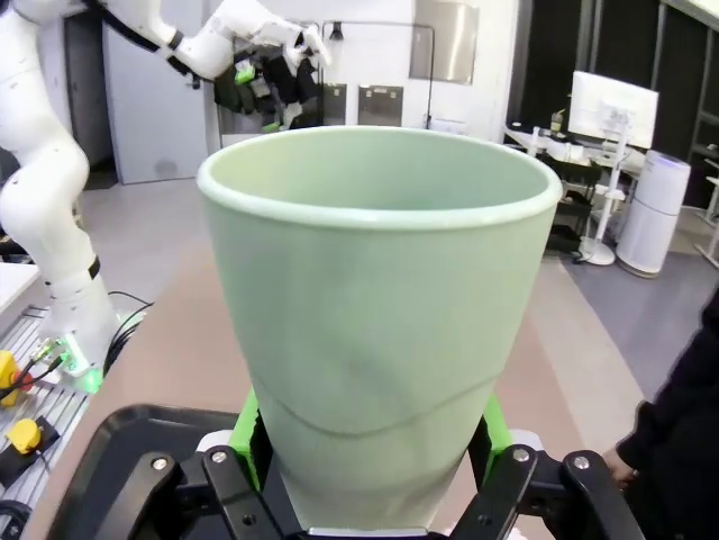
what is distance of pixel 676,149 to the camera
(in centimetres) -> about 366 centimetres
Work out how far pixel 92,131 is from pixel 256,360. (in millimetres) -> about 5701 millimetres
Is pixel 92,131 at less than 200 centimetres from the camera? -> no
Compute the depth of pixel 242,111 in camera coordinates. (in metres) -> about 3.47 metres
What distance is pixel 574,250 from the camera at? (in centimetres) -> about 257 centimetres
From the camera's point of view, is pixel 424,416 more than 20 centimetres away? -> no
